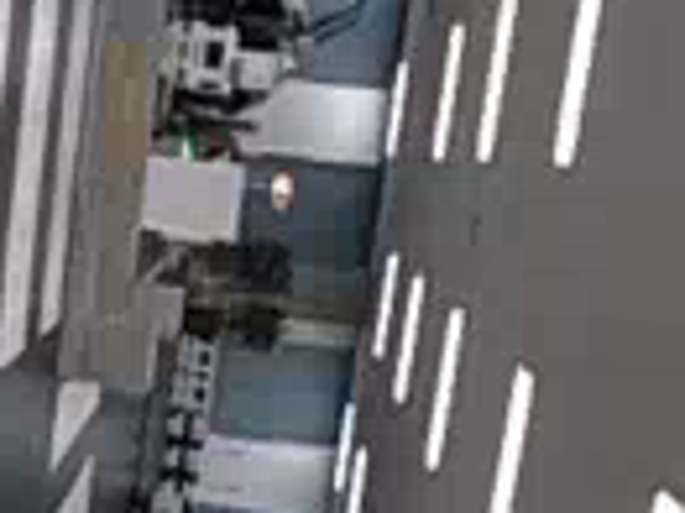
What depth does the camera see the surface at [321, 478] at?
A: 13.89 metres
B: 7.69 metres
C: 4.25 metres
A

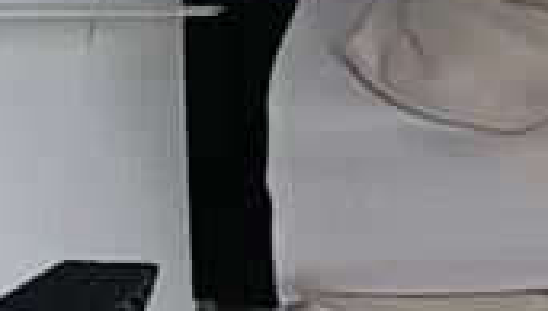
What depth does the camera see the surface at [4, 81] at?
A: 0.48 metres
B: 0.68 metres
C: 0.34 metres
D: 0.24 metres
A

